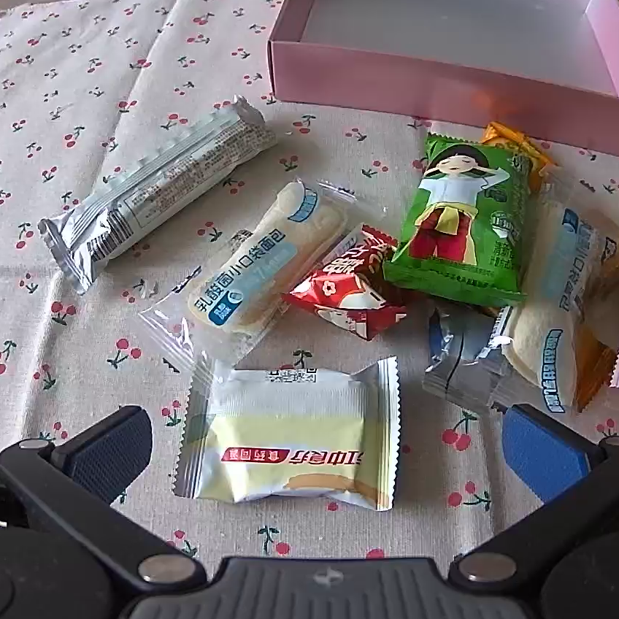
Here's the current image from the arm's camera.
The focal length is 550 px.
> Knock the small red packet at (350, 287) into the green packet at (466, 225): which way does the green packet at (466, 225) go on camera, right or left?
right
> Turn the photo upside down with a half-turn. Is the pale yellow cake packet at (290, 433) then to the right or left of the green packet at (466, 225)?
right
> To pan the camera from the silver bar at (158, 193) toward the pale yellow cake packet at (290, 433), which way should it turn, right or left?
right
